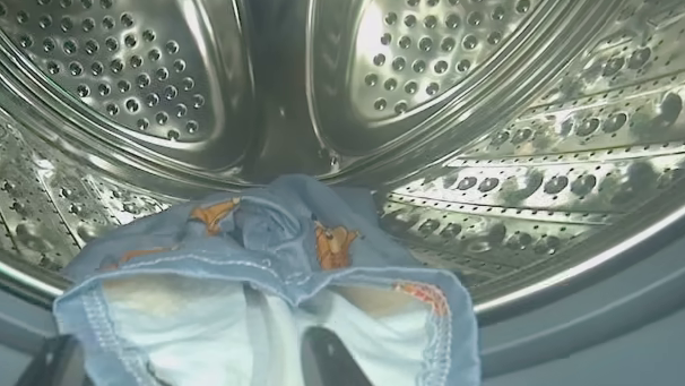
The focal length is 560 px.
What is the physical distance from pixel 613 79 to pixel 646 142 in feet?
0.160

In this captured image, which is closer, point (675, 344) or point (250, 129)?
point (675, 344)

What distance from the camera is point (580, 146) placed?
372 mm

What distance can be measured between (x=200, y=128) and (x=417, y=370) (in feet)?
0.915

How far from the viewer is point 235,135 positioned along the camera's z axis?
401mm

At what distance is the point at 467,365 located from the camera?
165 millimetres

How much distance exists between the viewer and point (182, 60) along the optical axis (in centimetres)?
36.7

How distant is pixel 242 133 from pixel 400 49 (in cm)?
11.9

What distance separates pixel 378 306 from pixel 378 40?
25.9cm

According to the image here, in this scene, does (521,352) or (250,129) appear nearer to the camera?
(521,352)

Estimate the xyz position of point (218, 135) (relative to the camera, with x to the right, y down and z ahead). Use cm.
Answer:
(-8.9, -4.2, 39.8)

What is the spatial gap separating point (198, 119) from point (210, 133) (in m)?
0.014

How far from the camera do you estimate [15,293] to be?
144 mm

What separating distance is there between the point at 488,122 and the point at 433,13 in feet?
0.279

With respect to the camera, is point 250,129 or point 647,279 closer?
point 647,279

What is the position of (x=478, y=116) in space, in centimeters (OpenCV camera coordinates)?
(9.1, -5.2, 42.9)

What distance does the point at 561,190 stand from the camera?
36.4 centimetres

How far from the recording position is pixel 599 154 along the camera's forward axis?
0.362m

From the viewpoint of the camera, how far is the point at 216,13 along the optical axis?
35.7 centimetres

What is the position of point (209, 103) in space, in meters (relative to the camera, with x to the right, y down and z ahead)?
(-0.092, -0.063, 0.385)

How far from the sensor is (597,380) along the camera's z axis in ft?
0.512
